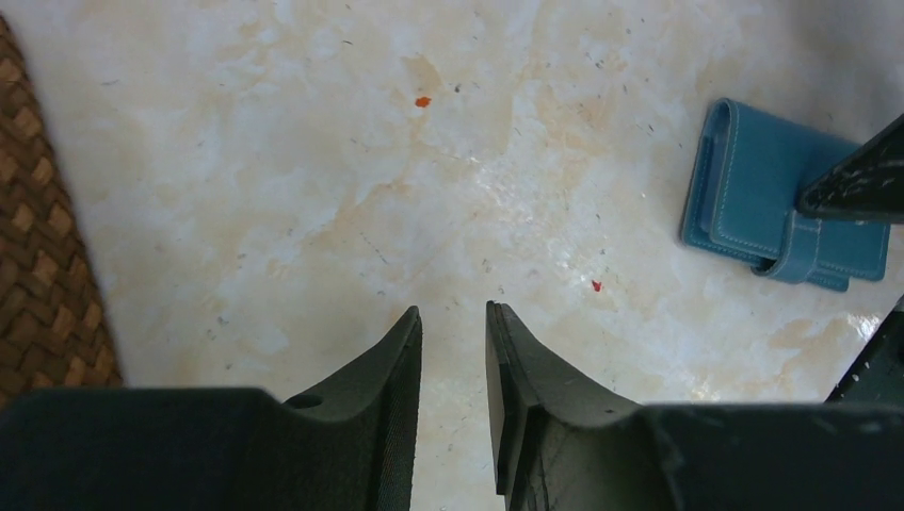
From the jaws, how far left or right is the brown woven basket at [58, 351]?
That's 0.131 m to the left.
